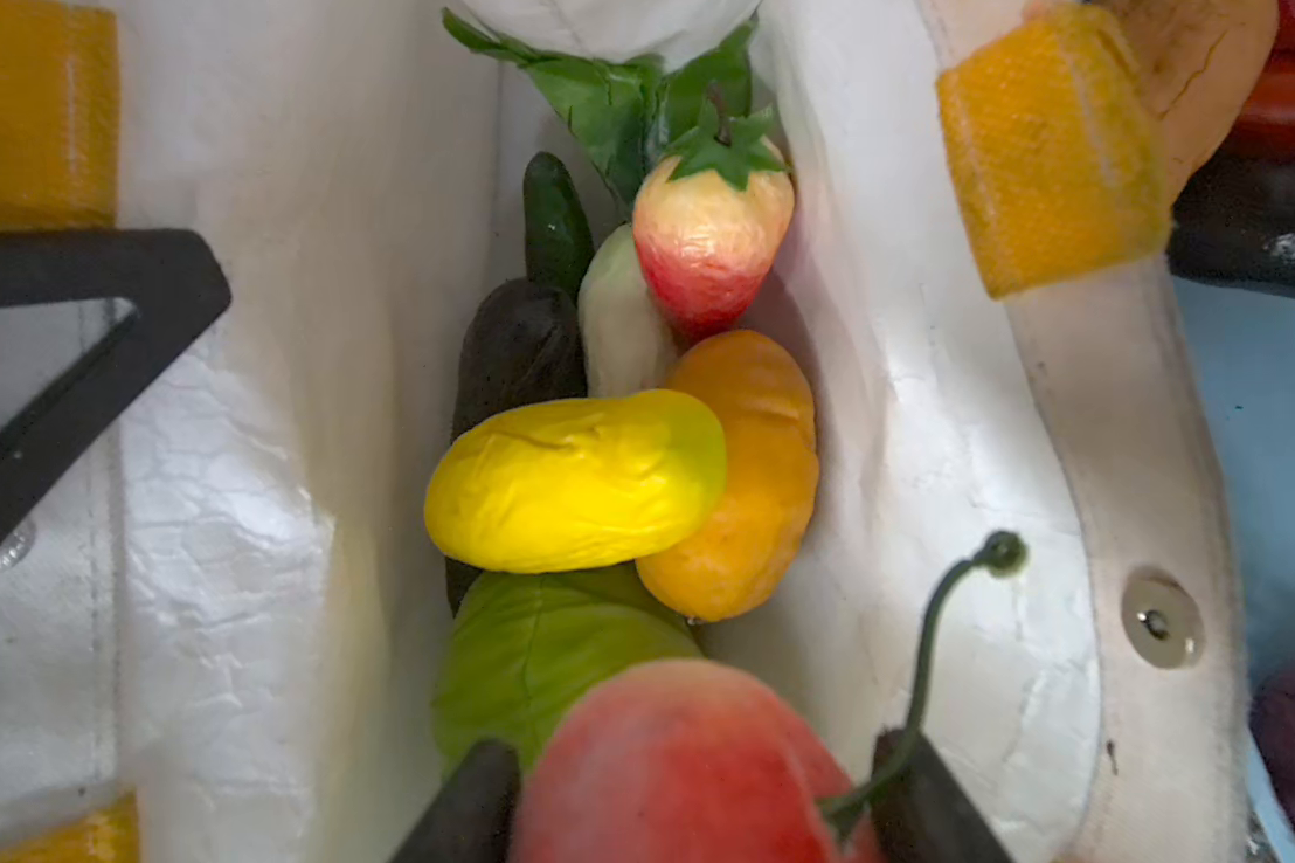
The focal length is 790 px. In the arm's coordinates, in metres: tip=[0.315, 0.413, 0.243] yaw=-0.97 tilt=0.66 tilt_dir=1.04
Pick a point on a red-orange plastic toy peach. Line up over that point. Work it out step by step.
Red-orange plastic toy peach: at (686, 857)
Going straight down, the gripper lands at: (692, 776)
Offset right in the picture ≈ 0.007 m
Offset up in the picture ≈ 0.003 m
Picture right, in the arm's axes = (cos(yaw), sin(yaw)) = (cos(-0.97), sin(-0.97)) = (0.565, -0.825)
Picture up, in the arm's axes = (-sin(yaw), cos(yaw)) = (0.825, 0.565)
Move = offset right × picture right + offset up × picture up = 0.007 × (0.565, -0.825) + 0.003 × (0.825, 0.565) = (0.006, -0.004) m
New position = tip + move = (0.315, 0.413) + (0.006, -0.004) = (0.321, 0.409) m
Length of the move = √(0.006² + (-0.004)²) = 0.007 m
Lined up before the move (within 0.02 m)? 0.007 < 0.02, so yes
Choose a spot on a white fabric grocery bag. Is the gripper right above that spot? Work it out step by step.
White fabric grocery bag: at (914, 413)
Going straight down, the gripper lands at: (692, 776)
Offset right in the picture ≈ 0.023 m
Offset up in the picture ≈ 0.042 m
Picture right, in the arm's axes = (cos(yaw), sin(yaw)) = (cos(-0.97), sin(-0.97)) = (0.565, -0.825)
Picture up, in the arm's axes = (-sin(yaw), cos(yaw)) = (0.825, 0.565)
Move = offset right × picture right + offset up × picture up = 0.023 × (0.565, -0.825) + 0.042 × (0.825, 0.565) = (0.048, 0.005) m
New position = tip + move = (0.315, 0.413) + (0.048, 0.005) = (0.363, 0.418) m
Length of the move = √(0.048² + 0.005²) = 0.048 m
Lined up (within 0.02 m)? 0.048 ≥ 0.02, so no
